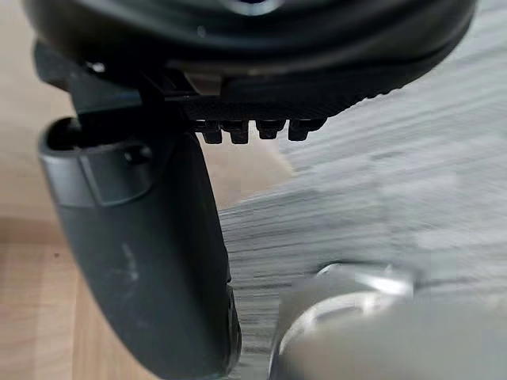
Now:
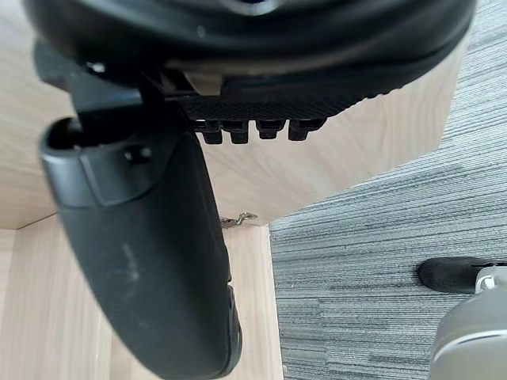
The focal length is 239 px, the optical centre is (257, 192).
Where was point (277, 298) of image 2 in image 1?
hidden
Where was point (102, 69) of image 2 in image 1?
on the gripper
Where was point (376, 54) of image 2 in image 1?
on the gripper
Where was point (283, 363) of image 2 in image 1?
hidden
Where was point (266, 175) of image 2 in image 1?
hidden
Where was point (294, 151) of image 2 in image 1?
hidden
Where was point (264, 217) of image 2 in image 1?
hidden
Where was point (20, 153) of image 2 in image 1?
out of view
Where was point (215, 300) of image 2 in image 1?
on the gripper
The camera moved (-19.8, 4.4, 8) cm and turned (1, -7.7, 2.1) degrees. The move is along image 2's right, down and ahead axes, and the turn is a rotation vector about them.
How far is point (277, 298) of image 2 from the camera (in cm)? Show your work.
Same point in image 1: hidden, so can't triangulate
Depth ~ 66.9 cm
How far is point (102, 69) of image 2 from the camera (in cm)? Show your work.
Same point in image 1: it moves with the camera, so can't triangulate
Depth ~ 4.8 cm
